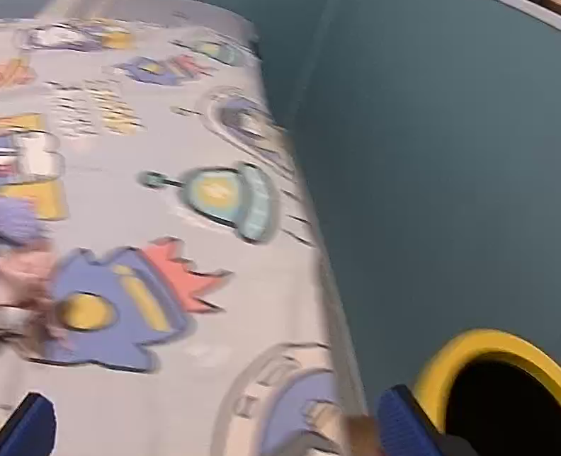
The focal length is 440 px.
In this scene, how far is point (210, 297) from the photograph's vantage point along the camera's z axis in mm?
397

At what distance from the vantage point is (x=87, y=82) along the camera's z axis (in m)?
0.66

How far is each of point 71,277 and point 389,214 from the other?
795 millimetres

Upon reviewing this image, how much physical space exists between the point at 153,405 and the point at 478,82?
0.79 metres

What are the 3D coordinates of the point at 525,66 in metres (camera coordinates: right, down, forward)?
(0.431, -0.286, 0.635)

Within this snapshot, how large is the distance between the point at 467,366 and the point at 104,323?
33.2cm

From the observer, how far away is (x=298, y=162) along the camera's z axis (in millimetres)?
1690

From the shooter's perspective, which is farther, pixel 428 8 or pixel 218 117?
pixel 428 8

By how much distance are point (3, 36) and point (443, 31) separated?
0.99 metres

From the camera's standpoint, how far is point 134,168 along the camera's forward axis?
0.51 meters

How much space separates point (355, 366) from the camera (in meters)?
1.01

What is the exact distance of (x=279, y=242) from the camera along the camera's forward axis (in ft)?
1.63

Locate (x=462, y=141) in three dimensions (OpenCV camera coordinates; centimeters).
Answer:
(35.7, -17.3, 79.1)

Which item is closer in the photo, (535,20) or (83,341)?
(83,341)

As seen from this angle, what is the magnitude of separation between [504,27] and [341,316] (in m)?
0.80

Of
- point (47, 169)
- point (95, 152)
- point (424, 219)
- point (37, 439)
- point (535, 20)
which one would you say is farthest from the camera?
point (424, 219)

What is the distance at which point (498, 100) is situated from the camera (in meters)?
0.70

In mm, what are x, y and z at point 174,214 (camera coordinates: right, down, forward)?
(-116, -15, 470)

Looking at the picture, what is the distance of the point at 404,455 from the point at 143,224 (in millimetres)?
396

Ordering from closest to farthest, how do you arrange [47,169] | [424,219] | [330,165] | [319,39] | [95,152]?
[47,169] < [95,152] < [424,219] < [330,165] < [319,39]

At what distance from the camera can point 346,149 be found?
1.31 meters

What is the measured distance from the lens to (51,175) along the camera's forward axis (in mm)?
459
